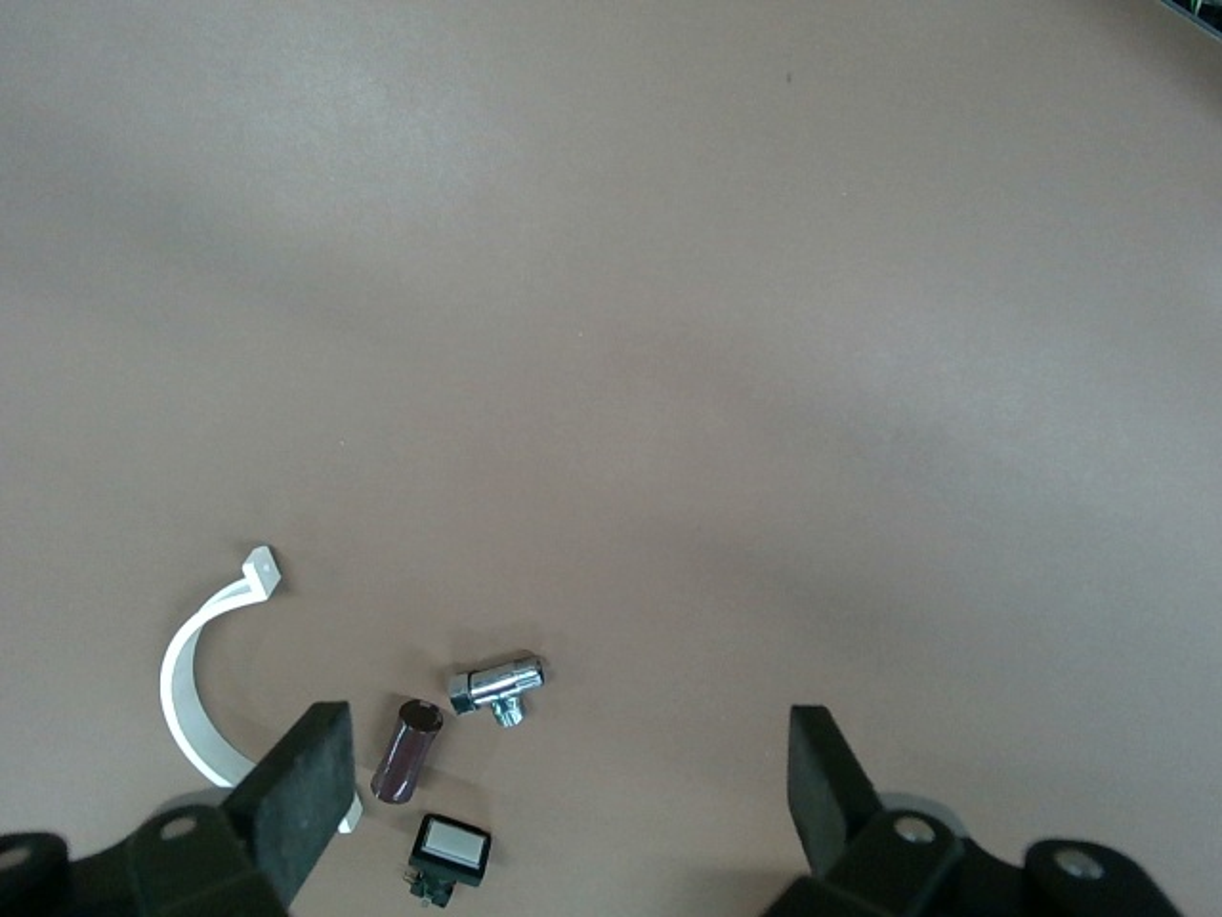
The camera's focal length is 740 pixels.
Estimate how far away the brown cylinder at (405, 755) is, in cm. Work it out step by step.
Physical size ≈ 6.8 cm
Edges: (387, 803), (426, 702)
Size in the image = √((426 − 387)² + (803 − 702)²) = 108 px
Depth = focal length × physical size / size in the image = 740 × 6.8 / 108 = 46.6 cm
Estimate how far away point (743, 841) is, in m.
0.519
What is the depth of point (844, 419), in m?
0.435
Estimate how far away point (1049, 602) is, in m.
0.470
